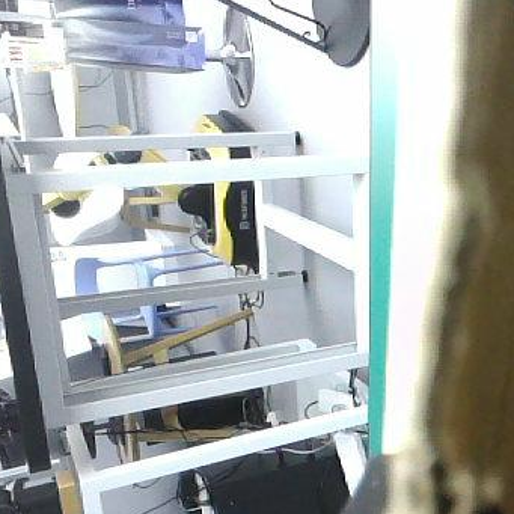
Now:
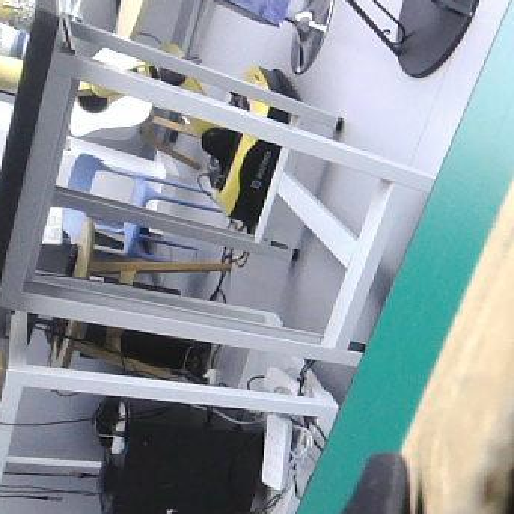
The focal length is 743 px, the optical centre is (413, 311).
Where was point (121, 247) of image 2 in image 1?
[146, 331]
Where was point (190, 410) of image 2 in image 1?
[261, 457]
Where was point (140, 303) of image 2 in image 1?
[182, 376]
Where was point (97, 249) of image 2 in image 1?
[124, 341]
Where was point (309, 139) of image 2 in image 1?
[275, 164]
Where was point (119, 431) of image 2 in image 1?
[204, 501]
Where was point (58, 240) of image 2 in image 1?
[87, 346]
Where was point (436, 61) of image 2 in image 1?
[362, 42]
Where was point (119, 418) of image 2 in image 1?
[200, 488]
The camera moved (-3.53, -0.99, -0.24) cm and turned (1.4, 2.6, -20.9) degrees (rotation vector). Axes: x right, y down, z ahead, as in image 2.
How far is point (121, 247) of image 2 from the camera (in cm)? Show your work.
Match in image 1: (146, 331)
Lens distortion: small
Without the rotation = (146, 331) rotated by (-1.4, -2.6, 20.9) degrees = (116, 245)
Disparity in x = 116 − 121 = -5 px, too small to triangulate
Depth ≈ 362.3 cm
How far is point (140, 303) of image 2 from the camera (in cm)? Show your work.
Match in image 1: (182, 376)
Lens distortion: small
Without the rotation = (182, 376) rotated by (-1.4, -2.6, 20.9) degrees = (133, 301)
Disparity in x = 133 − 140 = -7 px, too small to triangulate
Depth ≈ 215.3 cm
